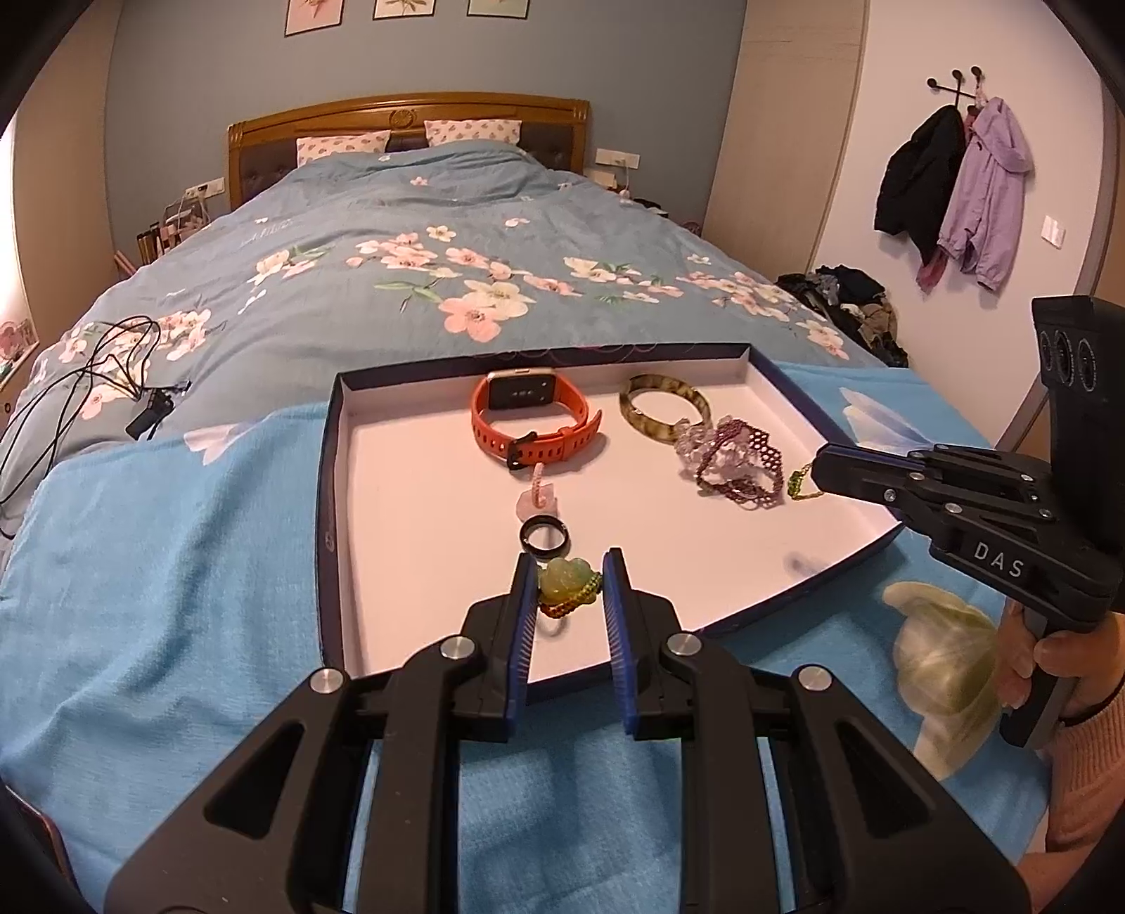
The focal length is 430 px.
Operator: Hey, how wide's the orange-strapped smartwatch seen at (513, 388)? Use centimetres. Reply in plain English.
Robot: In reality, the orange-strapped smartwatch seen at (513, 388) is 6.8 cm wide.
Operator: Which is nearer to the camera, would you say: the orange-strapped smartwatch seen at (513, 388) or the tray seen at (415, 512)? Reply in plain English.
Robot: Of the orange-strapped smartwatch seen at (513, 388) and the tray seen at (415, 512), nearest the camera position is the tray.
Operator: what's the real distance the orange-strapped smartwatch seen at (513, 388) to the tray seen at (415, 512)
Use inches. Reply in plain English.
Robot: The orange-strapped smartwatch seen at (513, 388) and the tray seen at (415, 512) sit about 3.7 in from each other.
